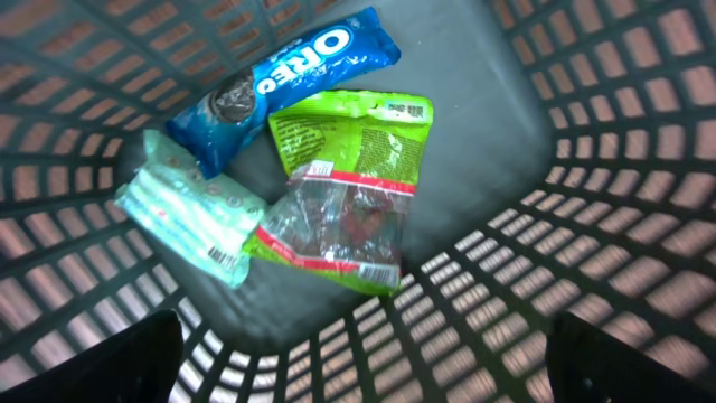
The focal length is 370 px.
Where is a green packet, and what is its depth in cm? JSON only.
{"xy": [349, 133], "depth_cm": 29.4}
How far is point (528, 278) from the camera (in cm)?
23.9
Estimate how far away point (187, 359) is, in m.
0.267
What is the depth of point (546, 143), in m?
0.342
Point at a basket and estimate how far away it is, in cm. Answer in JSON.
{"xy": [563, 224], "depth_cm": 26.5}
